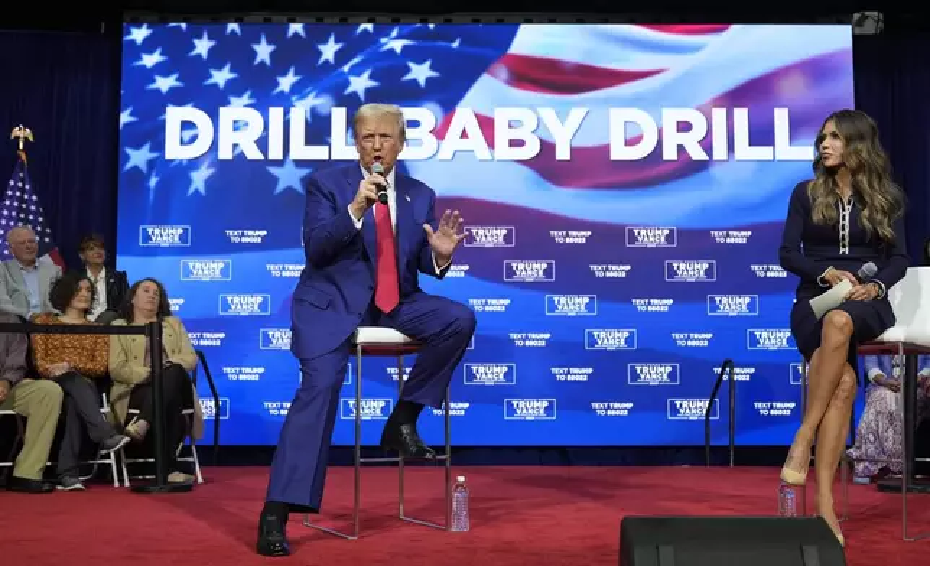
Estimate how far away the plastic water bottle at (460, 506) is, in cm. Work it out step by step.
Opposite edges: (460, 475), (460, 531)
Physical size ≈ 19.7 cm
Size in pixels = 531 − 475 = 56 px
Focal length ≈ 1090 px
Depth = focal length × physical size ÷ size in pixels = 1090 × 19.7 ÷ 56 = 383.4 cm
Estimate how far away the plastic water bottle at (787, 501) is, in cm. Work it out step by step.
Opposite edges: (787, 484), (789, 516)
Physical size ≈ 11.8 cm
Size in pixels = √((789 − 787)² + (516 − 484)²) = 32 px
Depth = focal length × physical size ÷ size in pixels = 1090 × 11.8 ÷ 32 = 401.9 cm
